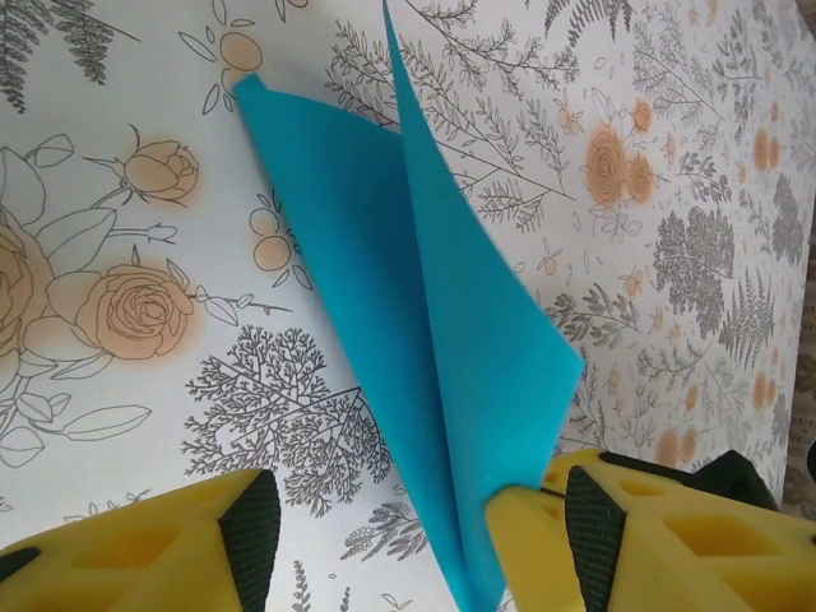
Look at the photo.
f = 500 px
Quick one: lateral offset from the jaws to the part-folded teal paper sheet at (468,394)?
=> right by 1.3 cm
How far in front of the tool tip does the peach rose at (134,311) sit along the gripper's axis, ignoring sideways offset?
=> about 5.2 cm
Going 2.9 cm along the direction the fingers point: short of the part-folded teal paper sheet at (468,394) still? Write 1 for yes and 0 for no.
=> 1
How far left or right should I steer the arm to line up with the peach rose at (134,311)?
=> left by 7.8 cm
